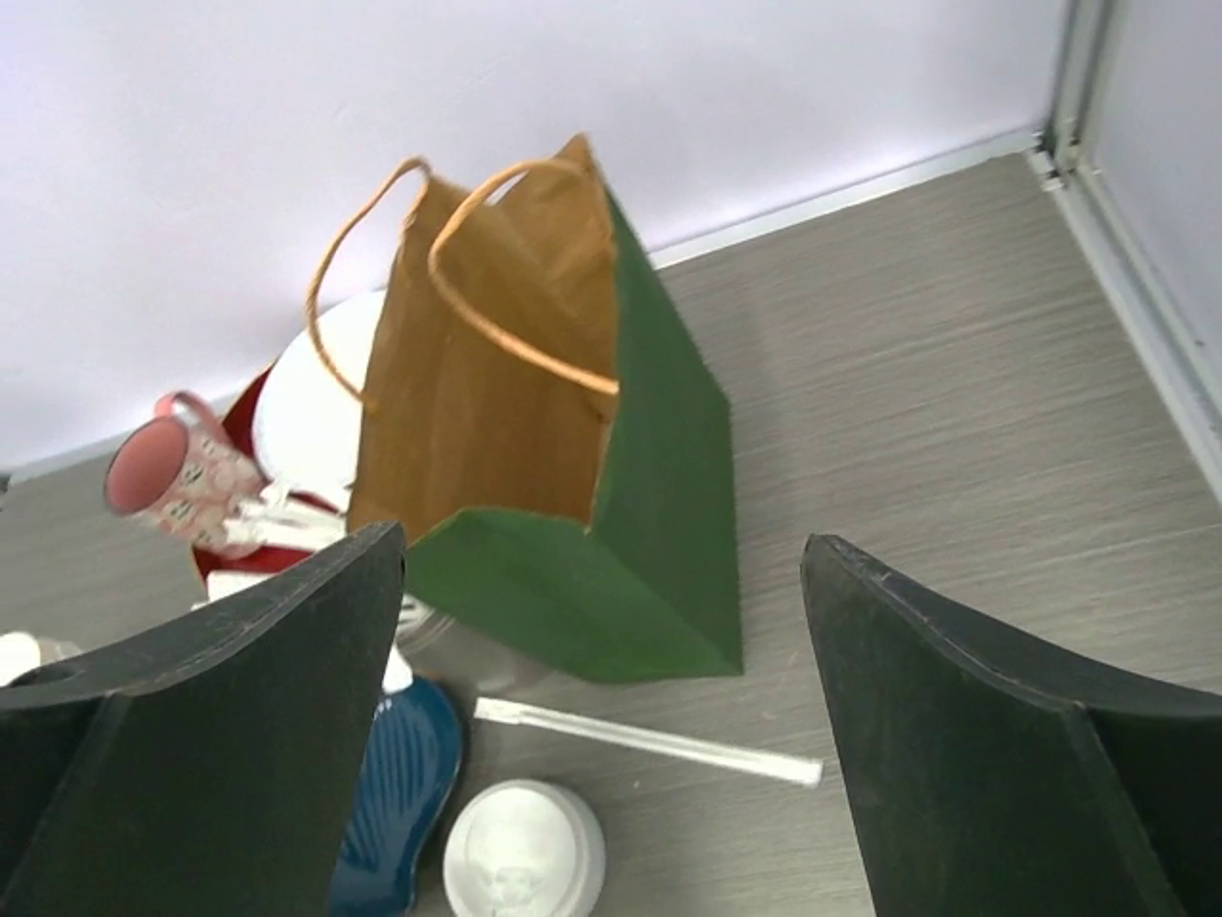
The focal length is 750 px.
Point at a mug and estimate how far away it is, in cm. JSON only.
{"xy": [180, 478], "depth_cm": 57.9}
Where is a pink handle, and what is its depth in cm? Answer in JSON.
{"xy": [193, 402], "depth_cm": 66.0}
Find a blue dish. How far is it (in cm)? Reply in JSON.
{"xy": [413, 753], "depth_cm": 51.9}
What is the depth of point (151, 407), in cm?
82.3
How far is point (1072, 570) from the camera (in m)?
0.445
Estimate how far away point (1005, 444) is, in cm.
49.1
